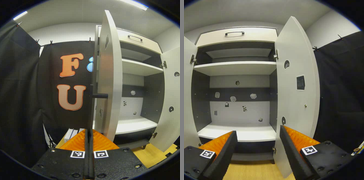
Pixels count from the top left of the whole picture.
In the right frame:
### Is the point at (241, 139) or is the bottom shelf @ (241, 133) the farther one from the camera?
It would be the bottom shelf @ (241, 133).

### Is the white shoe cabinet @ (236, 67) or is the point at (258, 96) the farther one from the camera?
It would be the point at (258, 96).

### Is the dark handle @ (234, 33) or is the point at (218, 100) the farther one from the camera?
It would be the point at (218, 100).

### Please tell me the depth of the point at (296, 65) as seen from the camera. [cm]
The camera is 25.3 cm from the point at (296, 65).

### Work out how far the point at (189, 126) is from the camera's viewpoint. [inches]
About 10.2 in from the camera.

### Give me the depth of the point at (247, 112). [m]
Approximately 0.672 m.

